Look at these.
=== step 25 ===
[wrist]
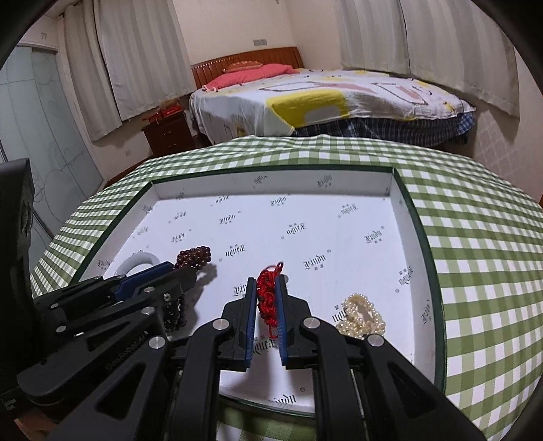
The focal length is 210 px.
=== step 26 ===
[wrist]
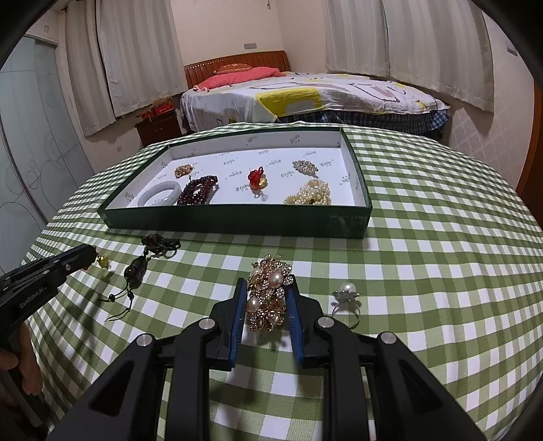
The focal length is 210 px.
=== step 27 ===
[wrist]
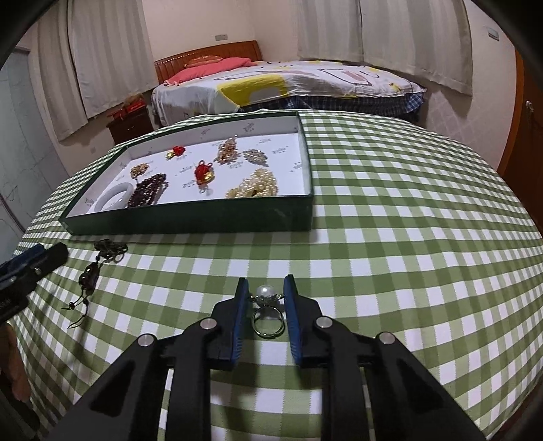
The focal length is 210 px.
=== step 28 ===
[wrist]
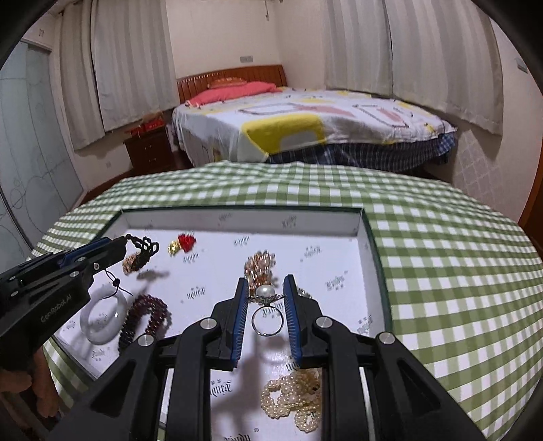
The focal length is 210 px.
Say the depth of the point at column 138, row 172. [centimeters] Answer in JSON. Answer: {"estimate_cm": 178.9}
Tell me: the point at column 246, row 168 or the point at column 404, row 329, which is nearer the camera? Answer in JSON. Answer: {"estimate": "point at column 404, row 329"}
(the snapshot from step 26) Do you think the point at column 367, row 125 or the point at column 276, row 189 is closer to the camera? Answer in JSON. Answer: {"estimate": "point at column 276, row 189"}
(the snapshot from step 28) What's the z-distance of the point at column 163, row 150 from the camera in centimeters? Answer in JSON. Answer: {"estimate_cm": 179.8}
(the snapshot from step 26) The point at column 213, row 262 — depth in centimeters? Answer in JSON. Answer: {"estimate_cm": 17.2}
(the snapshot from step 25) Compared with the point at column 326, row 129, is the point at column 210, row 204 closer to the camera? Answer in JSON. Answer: {"estimate": true}
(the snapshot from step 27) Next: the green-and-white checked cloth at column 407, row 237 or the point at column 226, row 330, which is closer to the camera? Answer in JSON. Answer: {"estimate": "point at column 226, row 330"}
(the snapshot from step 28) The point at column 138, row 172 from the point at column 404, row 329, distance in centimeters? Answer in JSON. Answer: {"estimate_cm": 228.2}
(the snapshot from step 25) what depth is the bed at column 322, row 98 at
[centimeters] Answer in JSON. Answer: {"estimate_cm": 41.5}
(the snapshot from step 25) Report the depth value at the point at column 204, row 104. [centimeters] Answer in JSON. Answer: {"estimate_cm": 118.3}
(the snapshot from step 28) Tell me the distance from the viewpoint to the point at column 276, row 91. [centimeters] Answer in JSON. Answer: {"estimate_cm": 178.9}
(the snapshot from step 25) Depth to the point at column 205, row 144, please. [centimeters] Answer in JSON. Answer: {"estimate_cm": 197.8}
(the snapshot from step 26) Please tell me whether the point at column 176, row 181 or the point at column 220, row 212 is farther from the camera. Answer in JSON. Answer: {"estimate": "point at column 176, row 181"}
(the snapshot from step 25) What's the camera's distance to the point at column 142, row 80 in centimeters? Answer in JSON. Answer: {"estimate_cm": 146.2}
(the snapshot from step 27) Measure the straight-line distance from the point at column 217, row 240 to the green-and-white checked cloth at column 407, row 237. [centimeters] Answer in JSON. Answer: {"estimate_cm": 15.5}
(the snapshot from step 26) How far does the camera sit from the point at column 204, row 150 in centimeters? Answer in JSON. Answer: {"estimate_cm": 35.5}
